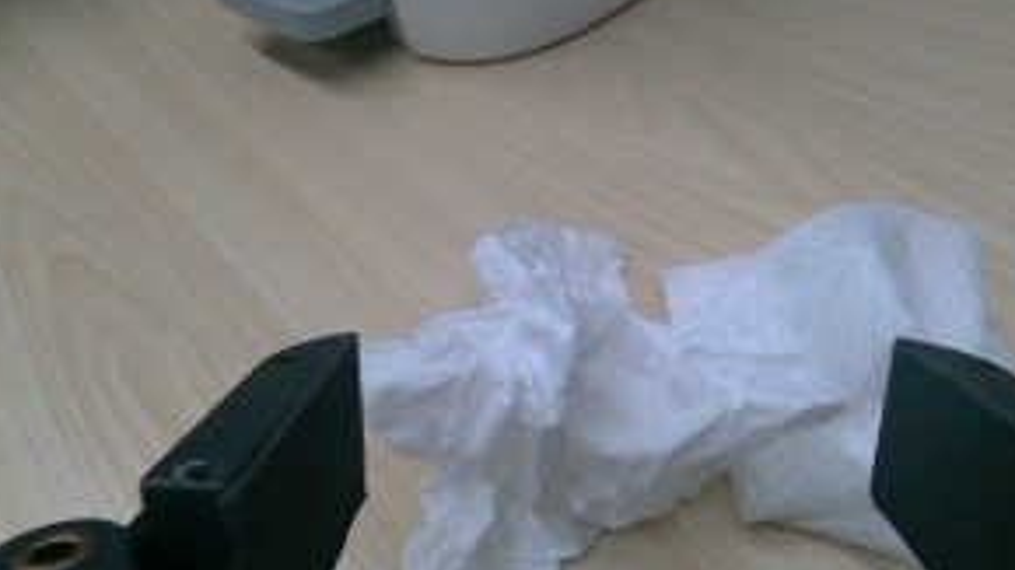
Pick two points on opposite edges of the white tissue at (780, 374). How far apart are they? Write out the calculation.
Physical size ≈ 12.6 cm
Endpoints: (396, 450), (990, 334)
Size in pixels = sqrt((990 - 396)^2 + (450 - 334)^2) = 605 px
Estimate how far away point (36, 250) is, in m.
0.23
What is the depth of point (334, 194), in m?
0.24
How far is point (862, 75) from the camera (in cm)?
25.9
